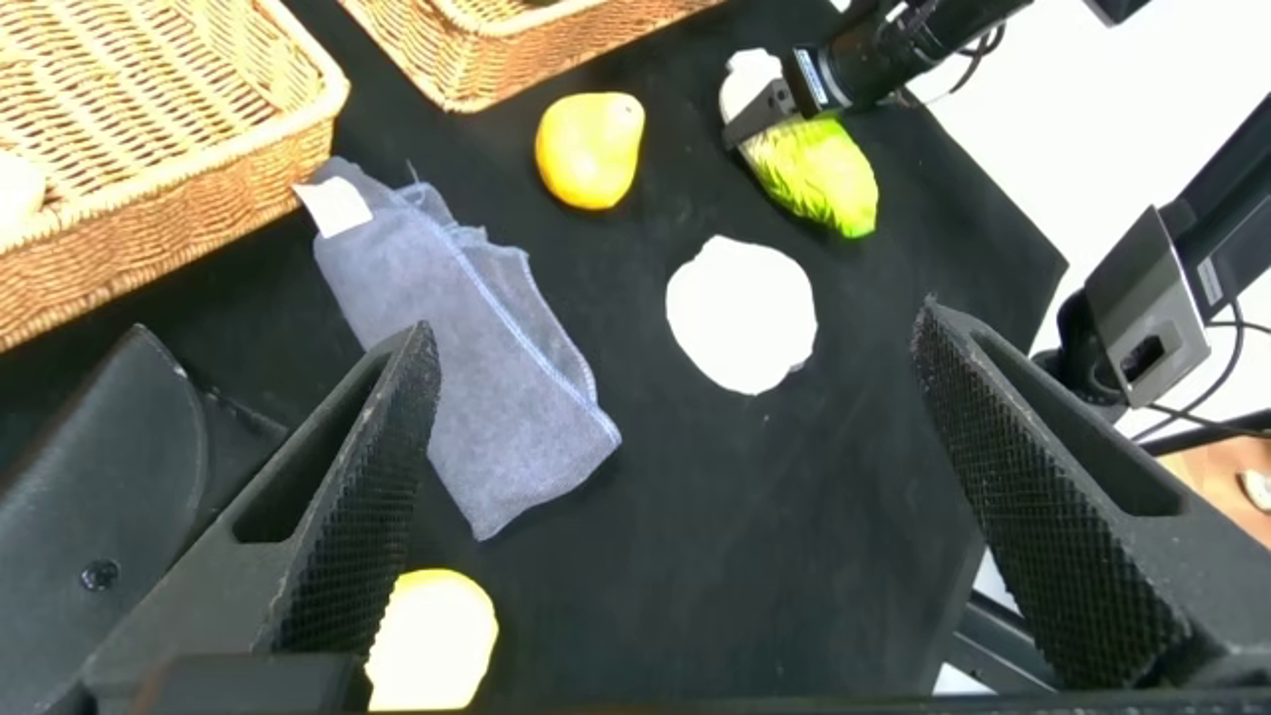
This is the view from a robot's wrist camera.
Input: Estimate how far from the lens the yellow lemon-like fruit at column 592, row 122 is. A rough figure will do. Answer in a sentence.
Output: The camera sees the yellow lemon-like fruit at column 592, row 122 at a depth of 40 centimeters.
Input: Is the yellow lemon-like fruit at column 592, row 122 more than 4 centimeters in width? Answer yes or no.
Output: yes
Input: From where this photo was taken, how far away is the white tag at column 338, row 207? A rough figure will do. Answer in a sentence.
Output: The white tag at column 338, row 207 is at a depth of 32 centimeters.
